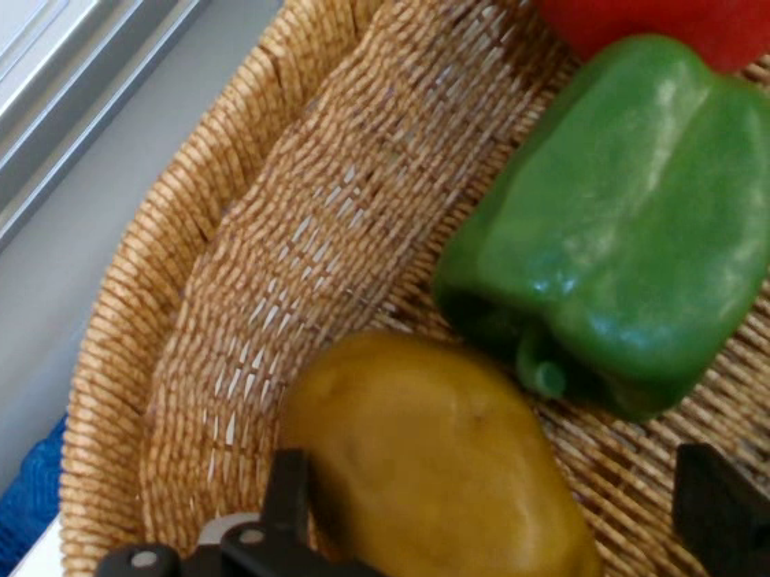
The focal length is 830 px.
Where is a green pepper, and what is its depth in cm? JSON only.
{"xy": [619, 233], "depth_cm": 18.0}
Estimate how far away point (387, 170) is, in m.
0.233
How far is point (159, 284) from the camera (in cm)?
20.0
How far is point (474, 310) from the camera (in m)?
0.205
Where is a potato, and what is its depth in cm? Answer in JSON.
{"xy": [441, 468], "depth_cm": 18.2}
